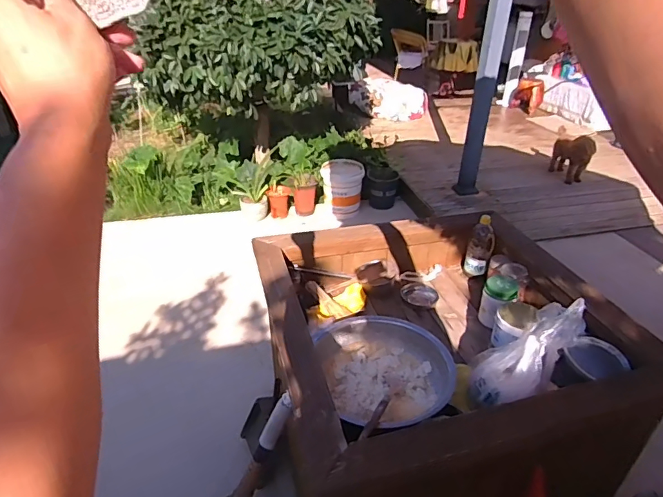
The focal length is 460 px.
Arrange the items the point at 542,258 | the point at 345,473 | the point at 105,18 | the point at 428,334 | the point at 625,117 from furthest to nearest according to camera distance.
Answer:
1. the point at 542,258
2. the point at 428,334
3. the point at 345,473
4. the point at 105,18
5. the point at 625,117

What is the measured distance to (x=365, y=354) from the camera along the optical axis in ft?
3.975

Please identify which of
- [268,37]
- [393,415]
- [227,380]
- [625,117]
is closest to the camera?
[625,117]

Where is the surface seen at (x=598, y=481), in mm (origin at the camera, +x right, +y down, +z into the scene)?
(708, 619, 1129)

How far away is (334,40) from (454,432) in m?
2.246

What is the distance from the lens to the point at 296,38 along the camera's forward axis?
237.9cm

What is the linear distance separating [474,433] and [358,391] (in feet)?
1.061

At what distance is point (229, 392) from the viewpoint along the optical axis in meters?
1.761

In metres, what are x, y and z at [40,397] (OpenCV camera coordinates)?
(-0.124, 0.065, 0.200)

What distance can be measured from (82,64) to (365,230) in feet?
4.034

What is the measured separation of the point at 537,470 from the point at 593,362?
29.4cm

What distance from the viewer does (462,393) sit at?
1.124 meters

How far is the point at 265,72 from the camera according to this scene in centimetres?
241.3

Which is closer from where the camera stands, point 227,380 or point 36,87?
point 36,87

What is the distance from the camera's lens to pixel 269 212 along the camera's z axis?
296.5 centimetres

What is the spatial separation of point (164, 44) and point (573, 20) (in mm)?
2477

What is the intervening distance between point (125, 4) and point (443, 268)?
1435 mm

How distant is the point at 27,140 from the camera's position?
25.1cm

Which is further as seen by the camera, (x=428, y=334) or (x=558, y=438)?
(x=428, y=334)

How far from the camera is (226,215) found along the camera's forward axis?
283.1 centimetres

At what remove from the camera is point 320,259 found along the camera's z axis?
1.465 m

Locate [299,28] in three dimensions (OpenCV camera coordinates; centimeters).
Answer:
(-15.2, -109.6, 237.5)

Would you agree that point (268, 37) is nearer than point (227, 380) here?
No
